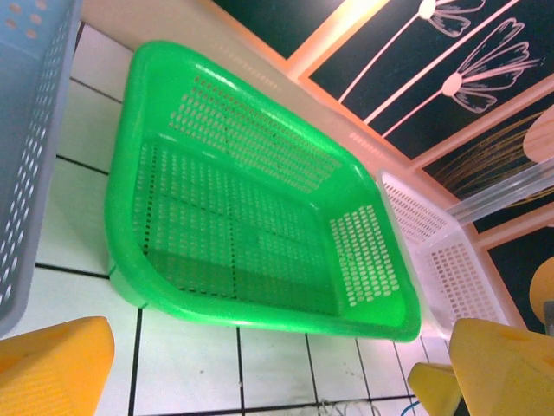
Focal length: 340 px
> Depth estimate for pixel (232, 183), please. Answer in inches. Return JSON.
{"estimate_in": 17.0}
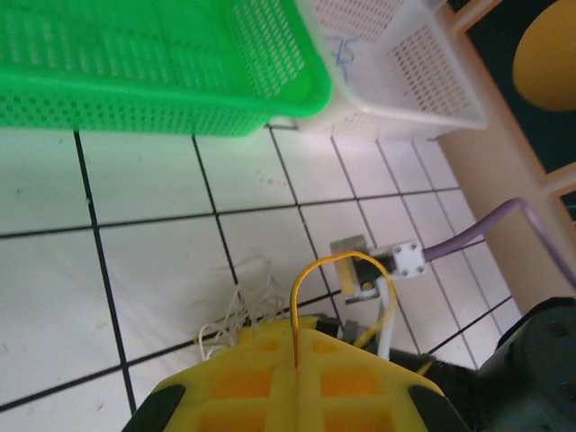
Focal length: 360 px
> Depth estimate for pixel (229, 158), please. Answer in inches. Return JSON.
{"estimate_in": 14.0}
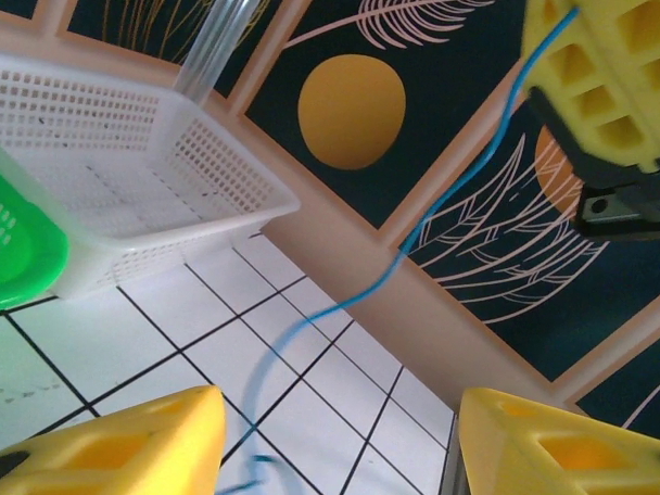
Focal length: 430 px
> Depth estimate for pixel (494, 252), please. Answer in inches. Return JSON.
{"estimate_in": 24.9}
